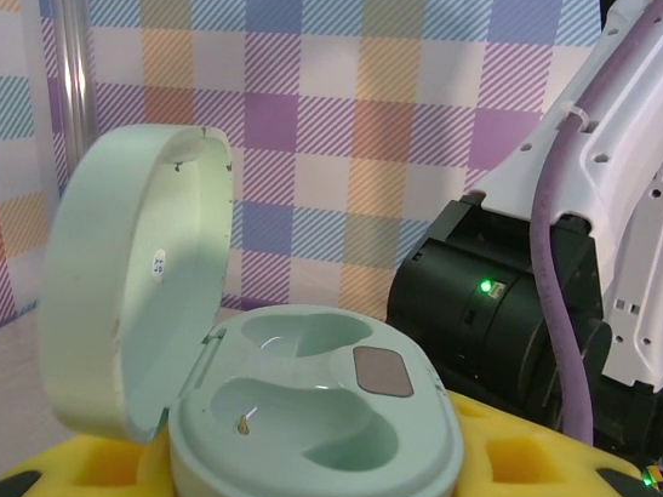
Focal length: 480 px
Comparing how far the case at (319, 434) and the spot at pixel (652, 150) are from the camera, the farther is the spot at pixel (652, 150).
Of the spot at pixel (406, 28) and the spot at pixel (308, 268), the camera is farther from the spot at pixel (308, 268).
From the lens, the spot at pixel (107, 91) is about 782 millimetres away.
